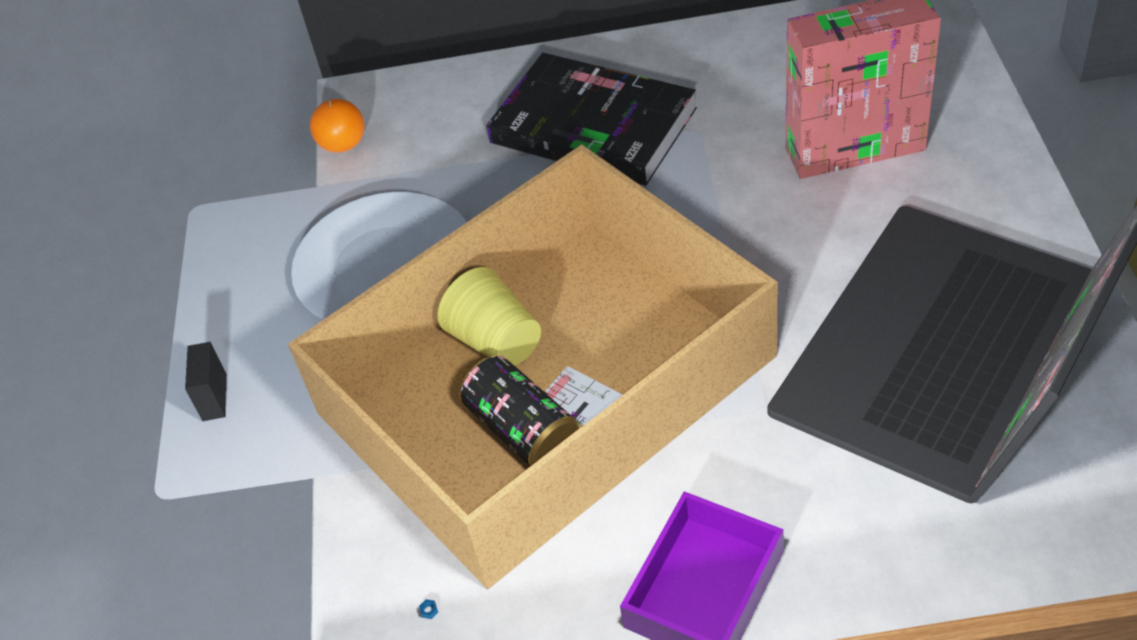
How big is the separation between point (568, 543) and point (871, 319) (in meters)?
0.41

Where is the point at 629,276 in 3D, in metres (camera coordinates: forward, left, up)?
(1.541, -0.070, 0.050)

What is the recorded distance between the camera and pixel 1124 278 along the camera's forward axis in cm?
260.8

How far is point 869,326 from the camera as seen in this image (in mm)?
1444

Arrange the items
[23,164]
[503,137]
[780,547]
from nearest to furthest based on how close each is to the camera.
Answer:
[780,547]
[503,137]
[23,164]

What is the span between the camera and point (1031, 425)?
1169 millimetres

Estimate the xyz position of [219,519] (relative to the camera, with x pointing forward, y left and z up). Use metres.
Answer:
(2.487, 0.642, -0.367)

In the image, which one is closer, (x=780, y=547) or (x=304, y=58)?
(x=780, y=547)

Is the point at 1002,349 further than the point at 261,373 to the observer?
No

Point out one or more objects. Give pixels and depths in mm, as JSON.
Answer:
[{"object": "laptop", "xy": [947, 350], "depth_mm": 1411}, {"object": "cup", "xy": [488, 316], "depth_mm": 1427}]

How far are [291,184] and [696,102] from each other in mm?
1545

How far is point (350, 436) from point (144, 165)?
197.4 centimetres

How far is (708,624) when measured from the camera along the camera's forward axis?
125.1cm

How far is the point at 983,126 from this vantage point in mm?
1637

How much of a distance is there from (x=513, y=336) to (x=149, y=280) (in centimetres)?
170.8

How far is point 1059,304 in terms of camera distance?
4.705ft

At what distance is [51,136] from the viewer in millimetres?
3264

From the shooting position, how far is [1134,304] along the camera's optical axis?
101.03 inches
